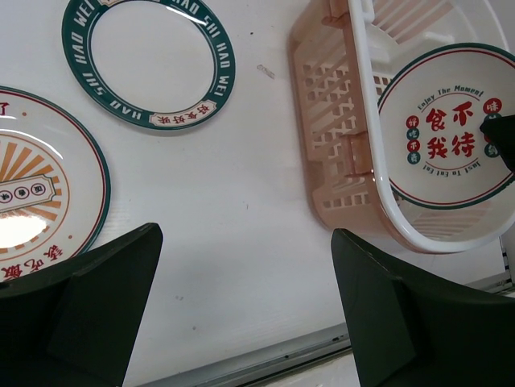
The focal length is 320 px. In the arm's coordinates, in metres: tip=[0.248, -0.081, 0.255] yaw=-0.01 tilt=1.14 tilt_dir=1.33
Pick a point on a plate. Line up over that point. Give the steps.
Plate: pixel (54, 175)
Spot straight below the gripper: (155, 248)
Gap right in the picture ≈ -0.108 m
Gap up in the picture ≈ 0.071 m
Picture right, in the arm's axes = (cos(yaw), sin(yaw)) = (cos(-0.01), sin(-0.01)) = (1.000, -0.010)
Picture up, in the arm's axes = (-sin(yaw), cos(yaw)) = (0.010, 1.000)
Move = gap right × picture right + gap up × picture up = -0.108 × (1.000, -0.010) + 0.071 × (0.010, 1.000) = (-0.107, 0.072) m
Goal = tip + move = (0.248, -0.081) + (-0.107, 0.072) = (0.141, -0.009) m
Length of the move = √((-0.107)² + 0.072²) = 0.129 m
Lined up to begin with (within 0.02 m)? 0.129 ≥ 0.02, so no
